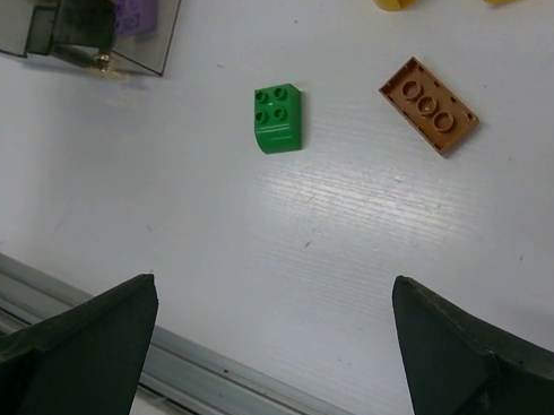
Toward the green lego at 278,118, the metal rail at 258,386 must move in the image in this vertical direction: up.
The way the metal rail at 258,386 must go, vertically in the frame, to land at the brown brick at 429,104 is up.
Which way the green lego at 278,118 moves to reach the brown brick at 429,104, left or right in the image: right.
